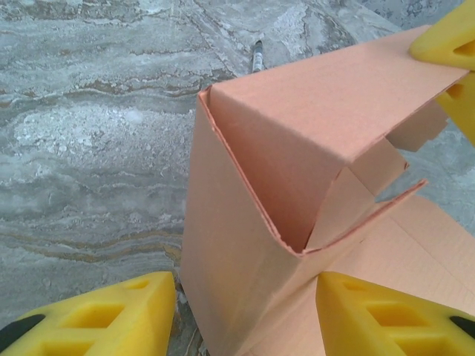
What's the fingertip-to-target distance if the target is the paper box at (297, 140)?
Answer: Approximately 5.8 cm.
